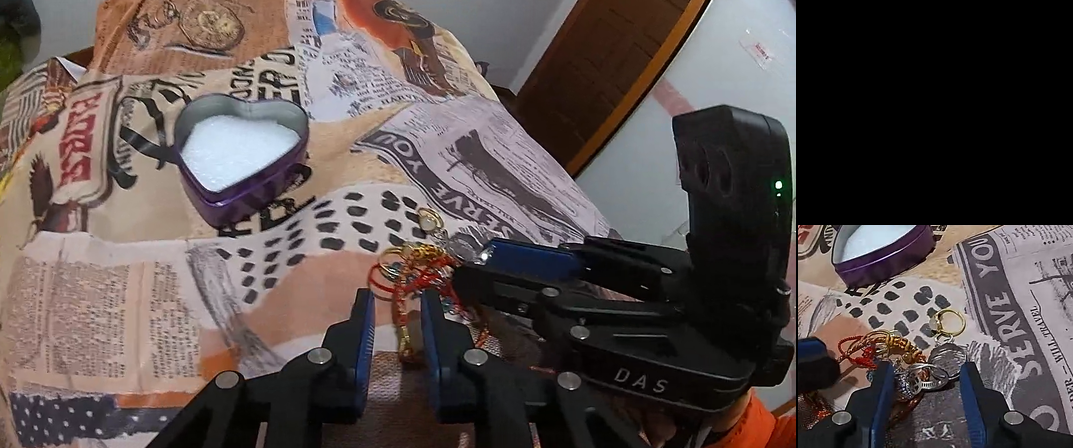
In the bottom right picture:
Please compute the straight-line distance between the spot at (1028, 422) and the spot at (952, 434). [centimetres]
4.5 cm.
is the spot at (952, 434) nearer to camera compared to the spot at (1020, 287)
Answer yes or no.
Yes.
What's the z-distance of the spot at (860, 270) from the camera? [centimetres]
22.0 cm.
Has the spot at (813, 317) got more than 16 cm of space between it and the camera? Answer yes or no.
Yes.
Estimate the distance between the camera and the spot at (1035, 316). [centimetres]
14.9 cm.
